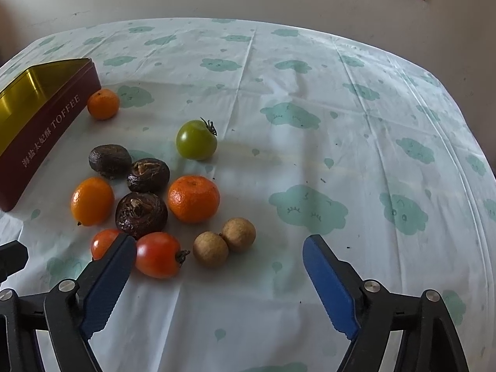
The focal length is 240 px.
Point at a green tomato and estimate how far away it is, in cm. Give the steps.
Position in the image: (197, 139)
Endpoints: (175, 139), (217, 139)
Apparent size = 217 - 175 = 42 px
Physical size ≈ 3.7 cm
Depth = focal length * physical size / apparent size = 240 * 3.7 / 42 = 21.1 cm
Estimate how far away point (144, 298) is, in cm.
14.7
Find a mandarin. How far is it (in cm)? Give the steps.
Position in the image: (194, 199)
Endpoints: (167, 199), (220, 199)
Apparent size = 220 - 167 = 53 px
Physical size ≈ 3.9 cm
Depth = focal length * physical size / apparent size = 240 * 3.9 / 53 = 17.7 cm
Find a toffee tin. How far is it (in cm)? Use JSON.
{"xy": [43, 136], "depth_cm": 22.4}
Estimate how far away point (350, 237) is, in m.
0.17
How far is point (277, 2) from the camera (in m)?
0.77
